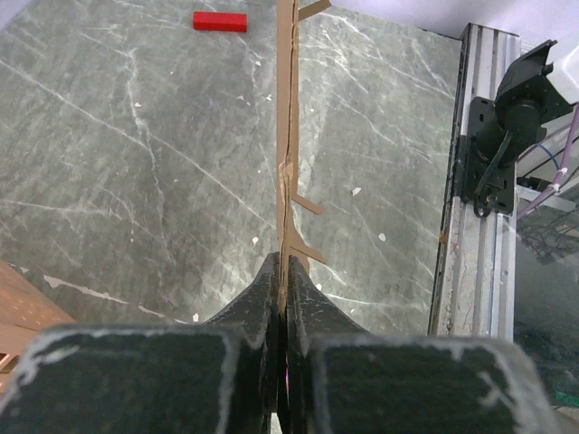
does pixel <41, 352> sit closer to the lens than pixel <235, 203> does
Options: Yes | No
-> Yes
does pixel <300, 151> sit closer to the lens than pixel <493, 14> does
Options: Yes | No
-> Yes
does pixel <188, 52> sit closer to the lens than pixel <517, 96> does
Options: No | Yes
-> No
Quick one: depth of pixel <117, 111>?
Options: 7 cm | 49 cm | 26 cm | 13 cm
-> 49 cm
